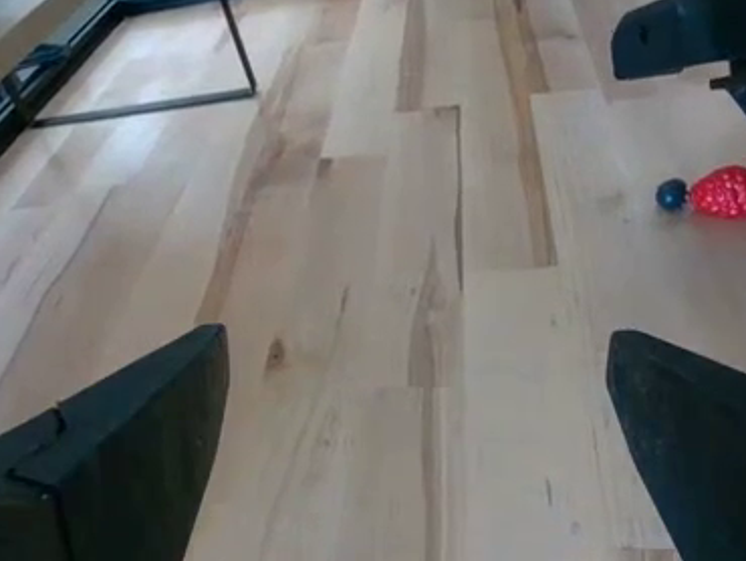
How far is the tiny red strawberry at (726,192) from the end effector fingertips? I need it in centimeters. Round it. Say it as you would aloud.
twenty-three centimetres

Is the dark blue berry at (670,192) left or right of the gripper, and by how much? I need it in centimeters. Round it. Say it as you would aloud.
right by thirteen centimetres

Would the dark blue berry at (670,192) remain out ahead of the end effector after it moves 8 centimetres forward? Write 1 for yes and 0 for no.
1

